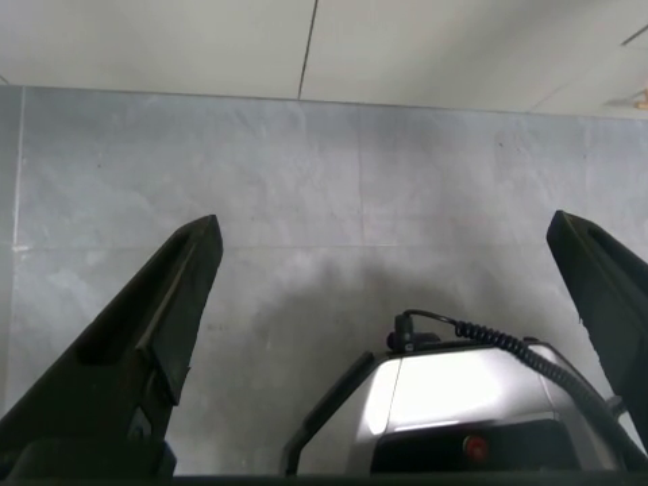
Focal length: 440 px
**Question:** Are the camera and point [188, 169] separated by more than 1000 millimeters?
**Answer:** No

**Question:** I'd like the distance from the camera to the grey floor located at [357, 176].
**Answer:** Approx. 758 millimeters

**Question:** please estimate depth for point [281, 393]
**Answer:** Approx. 734 millimeters

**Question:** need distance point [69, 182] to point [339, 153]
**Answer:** Approx. 424 millimeters

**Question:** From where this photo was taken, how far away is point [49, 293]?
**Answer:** Approx. 698 millimeters

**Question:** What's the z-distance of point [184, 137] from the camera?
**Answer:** Approx. 723 millimeters

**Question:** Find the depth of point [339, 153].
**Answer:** Approx. 755 millimeters

